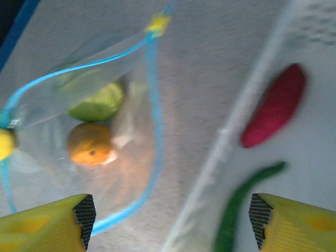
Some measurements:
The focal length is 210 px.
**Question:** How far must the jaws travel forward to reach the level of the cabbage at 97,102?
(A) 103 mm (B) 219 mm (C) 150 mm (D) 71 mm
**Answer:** (B) 219 mm

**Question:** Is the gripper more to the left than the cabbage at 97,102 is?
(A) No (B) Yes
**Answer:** (A) No

